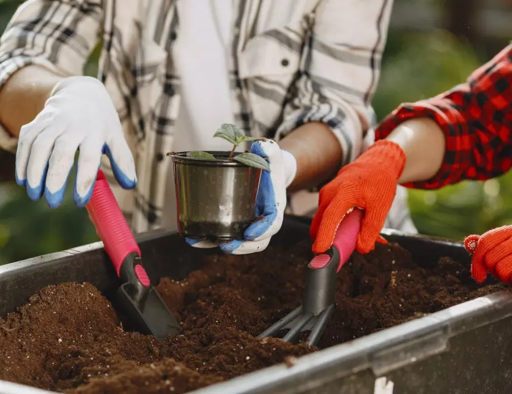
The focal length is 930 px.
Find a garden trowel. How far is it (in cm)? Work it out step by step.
Pixel: (128, 266)
Edge pixels: (98, 171), (158, 338)
Size in pixels = sqrt((158 - 98)^2 + (338 - 171)^2) = 177 px
Real size ≈ 21.6 cm
Distance = focal length * real size / size in pixels = 930 * 21.6 / 177 = 113.5 cm
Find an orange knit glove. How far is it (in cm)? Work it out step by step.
Pixel: (359, 194)
Edge pixels: (318, 252), (398, 145)
Size in pixels = sqrt((398 - 318)^2 + (252 - 145)^2) = 134 px
Real size ≈ 16.8 cm
Distance = focal length * real size / size in pixels = 930 * 16.8 / 134 = 116.6 cm
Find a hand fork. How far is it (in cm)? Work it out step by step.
Pixel: (320, 285)
Edge pixels: (291, 341), (360, 211)
Size in pixels = sqrt((360 - 291)^2 + (341 - 211)^2) = 147 px
Real size ≈ 17.2 cm
Distance = focal length * real size / size in pixels = 930 * 17.2 / 147 = 108.8 cm
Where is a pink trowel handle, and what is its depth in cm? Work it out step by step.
Pixel: (114, 228)
Edge pixels: (98, 171), (144, 285)
Size in pixels = sqrt((144 - 98)^2 + (285 - 171)^2) = 123 px
Real size ≈ 15.1 cm
Distance = focal length * real size / size in pixels = 930 * 15.1 / 123 = 114.2 cm
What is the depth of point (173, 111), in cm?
142.7
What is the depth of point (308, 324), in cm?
107.8
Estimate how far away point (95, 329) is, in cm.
107.2
